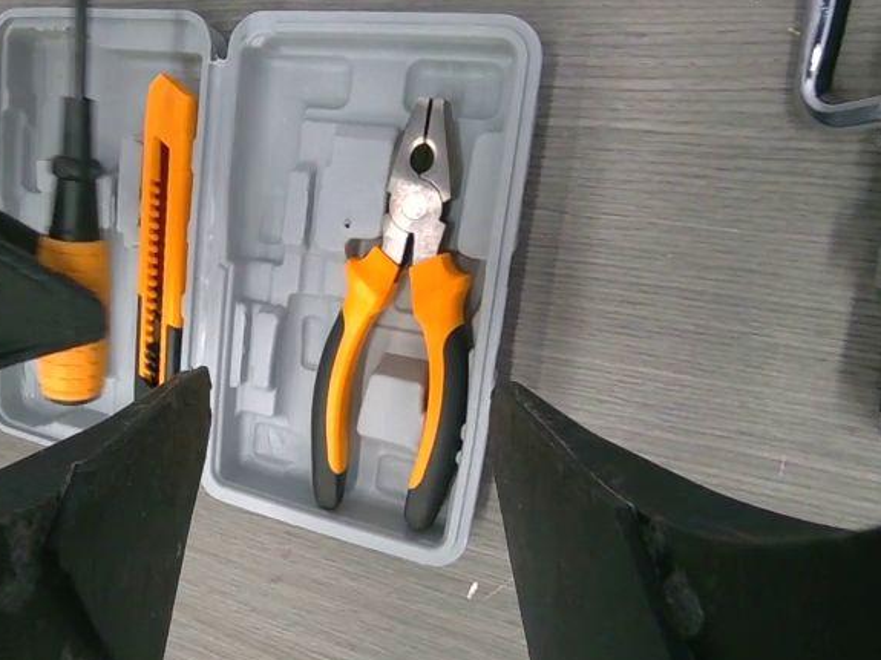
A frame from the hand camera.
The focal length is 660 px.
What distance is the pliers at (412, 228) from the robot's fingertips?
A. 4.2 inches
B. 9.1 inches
A.
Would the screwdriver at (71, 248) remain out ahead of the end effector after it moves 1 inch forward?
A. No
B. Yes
B.
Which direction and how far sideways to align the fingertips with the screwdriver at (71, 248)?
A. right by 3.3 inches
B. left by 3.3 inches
B.
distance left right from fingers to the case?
Left by 0.6 inches.
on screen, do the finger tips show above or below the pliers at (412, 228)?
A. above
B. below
B.
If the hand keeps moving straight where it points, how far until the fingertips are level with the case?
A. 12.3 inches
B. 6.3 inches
B.
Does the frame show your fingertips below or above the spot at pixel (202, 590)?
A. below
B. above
B.
